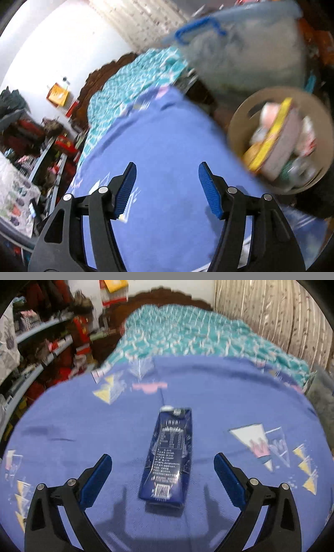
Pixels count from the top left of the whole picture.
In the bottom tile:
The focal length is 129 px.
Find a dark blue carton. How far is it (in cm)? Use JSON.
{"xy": [169, 462], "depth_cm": 12.9}
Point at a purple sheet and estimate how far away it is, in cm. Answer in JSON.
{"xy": [62, 426], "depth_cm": 22.7}
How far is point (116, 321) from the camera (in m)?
1.416
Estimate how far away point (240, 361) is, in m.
0.388
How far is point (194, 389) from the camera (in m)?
0.296
